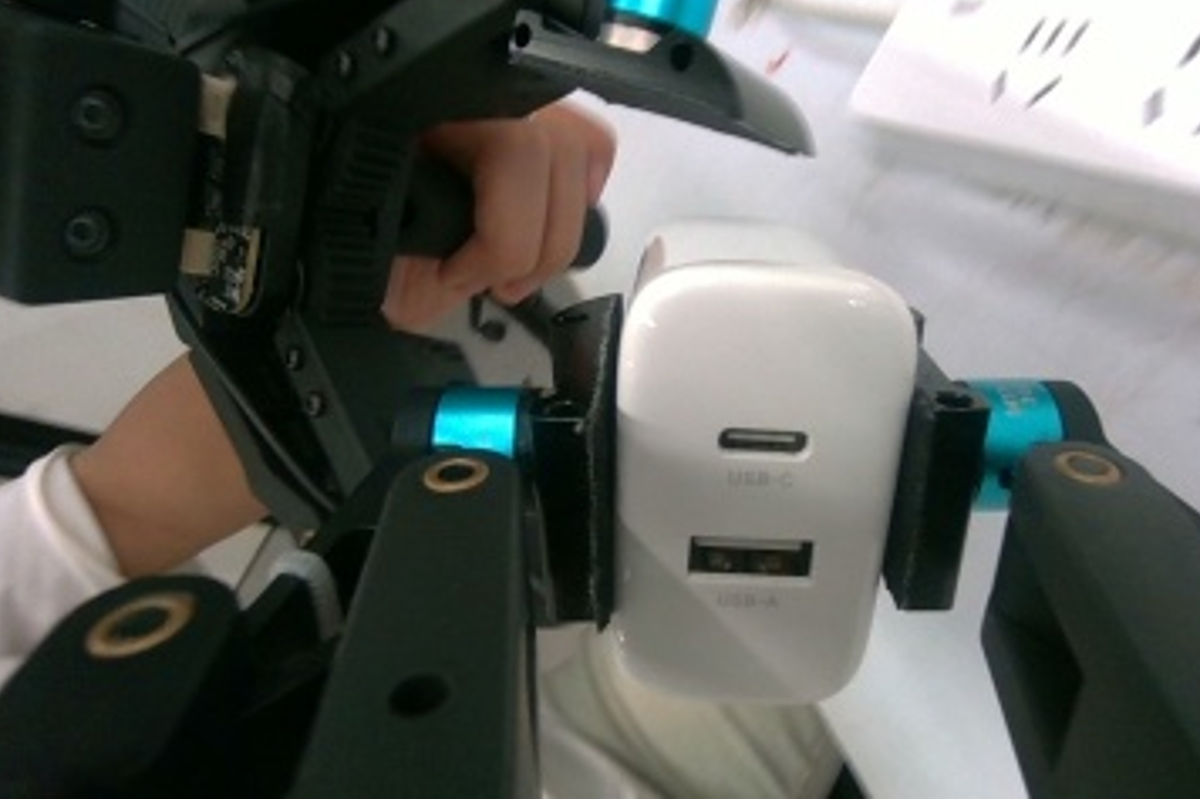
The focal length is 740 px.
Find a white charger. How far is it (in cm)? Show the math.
Location: (766, 335)
Opposite edges: (617, 450), (895, 478)
Size in pixels = sqrt((895 - 617)^2 + (478 - 450)^2) = 279 px
Real size: about 3.4 cm
Distance = focal length * real size / size in pixels = 740 * 3.4 / 279 = 9.0 cm
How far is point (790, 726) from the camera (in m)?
0.402
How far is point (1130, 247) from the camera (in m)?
0.181
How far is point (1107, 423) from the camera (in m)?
0.172
